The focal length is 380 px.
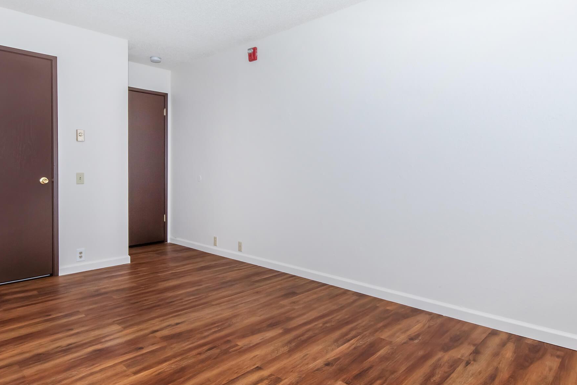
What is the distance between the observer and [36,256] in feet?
12.9

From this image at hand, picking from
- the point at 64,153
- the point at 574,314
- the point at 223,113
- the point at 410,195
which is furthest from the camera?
the point at 223,113

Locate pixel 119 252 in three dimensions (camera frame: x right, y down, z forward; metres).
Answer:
(-2.11, 0.74, 4.65)

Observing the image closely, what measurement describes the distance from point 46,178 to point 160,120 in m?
2.14

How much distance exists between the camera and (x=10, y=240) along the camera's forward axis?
147 inches

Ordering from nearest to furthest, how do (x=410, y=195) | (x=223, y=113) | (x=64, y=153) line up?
(x=410, y=195) < (x=64, y=153) < (x=223, y=113)

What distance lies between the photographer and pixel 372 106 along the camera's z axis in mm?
3620

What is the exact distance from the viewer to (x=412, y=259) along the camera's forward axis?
136 inches

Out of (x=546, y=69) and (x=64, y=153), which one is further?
(x=64, y=153)

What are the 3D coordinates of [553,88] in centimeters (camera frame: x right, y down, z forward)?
(182, -72, 270)

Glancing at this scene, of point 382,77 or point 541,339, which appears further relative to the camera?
point 382,77

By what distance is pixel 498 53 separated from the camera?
2915 mm

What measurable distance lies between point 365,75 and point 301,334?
239 centimetres

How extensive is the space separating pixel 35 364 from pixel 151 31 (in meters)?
3.46

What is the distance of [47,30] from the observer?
3.86 meters

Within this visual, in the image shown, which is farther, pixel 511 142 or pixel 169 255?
pixel 169 255

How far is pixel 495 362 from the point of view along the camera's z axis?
2.50 metres

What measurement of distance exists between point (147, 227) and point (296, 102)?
3.12 meters

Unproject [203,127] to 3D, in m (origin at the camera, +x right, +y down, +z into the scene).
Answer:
(-1.24, -0.95, 5.39)

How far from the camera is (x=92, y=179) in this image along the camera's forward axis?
4.34 m

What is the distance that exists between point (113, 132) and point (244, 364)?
333 centimetres

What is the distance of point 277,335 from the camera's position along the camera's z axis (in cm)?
279

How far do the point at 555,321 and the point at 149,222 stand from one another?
4989 millimetres
